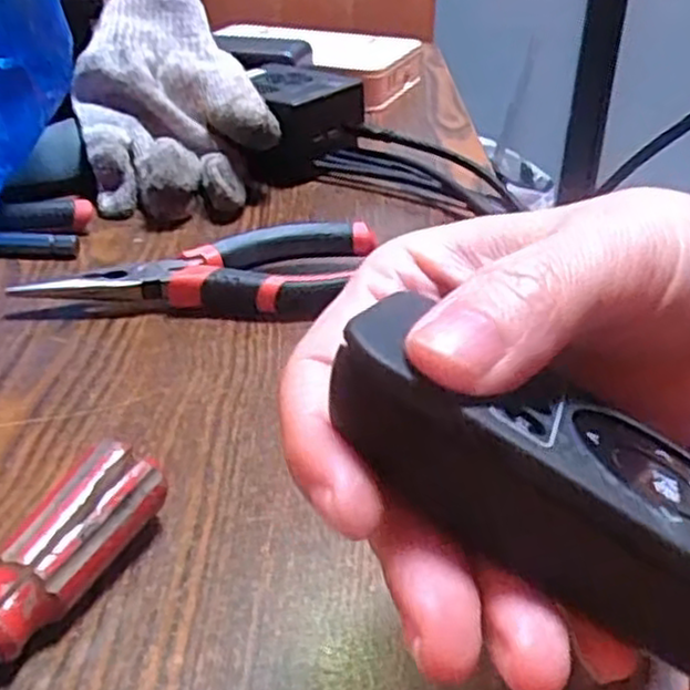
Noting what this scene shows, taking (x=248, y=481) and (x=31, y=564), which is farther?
(x=248, y=481)

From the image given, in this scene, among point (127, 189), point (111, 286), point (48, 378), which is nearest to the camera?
point (48, 378)

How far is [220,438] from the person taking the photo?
27.7 centimetres

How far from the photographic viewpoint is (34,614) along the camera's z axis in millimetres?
196

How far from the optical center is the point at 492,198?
45.3 cm

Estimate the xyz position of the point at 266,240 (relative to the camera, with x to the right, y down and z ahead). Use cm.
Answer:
(-3.6, -4.8, 37.2)

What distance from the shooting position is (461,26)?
4.875 feet

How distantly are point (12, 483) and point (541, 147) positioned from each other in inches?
67.17

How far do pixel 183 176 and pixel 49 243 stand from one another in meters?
0.076

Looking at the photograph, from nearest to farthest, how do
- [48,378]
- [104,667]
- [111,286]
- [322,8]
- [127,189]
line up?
1. [104,667]
2. [48,378]
3. [111,286]
4. [127,189]
5. [322,8]

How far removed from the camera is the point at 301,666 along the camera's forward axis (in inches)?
7.93

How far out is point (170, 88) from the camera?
0.473 metres

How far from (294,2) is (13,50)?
111.3cm

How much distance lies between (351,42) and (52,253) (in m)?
0.421

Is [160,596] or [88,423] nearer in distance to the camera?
[160,596]

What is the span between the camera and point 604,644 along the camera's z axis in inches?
4.76

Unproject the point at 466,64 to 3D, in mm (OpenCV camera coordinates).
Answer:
(234, -539, 1561)

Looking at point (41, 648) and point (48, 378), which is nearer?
point (41, 648)

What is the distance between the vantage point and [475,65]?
5.178 ft

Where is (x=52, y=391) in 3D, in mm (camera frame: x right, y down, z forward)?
(-107, 17, 295)

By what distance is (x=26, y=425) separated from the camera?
0.911 feet

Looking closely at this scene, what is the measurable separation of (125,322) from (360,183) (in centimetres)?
19.3

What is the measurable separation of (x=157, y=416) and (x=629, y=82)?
6.024 feet
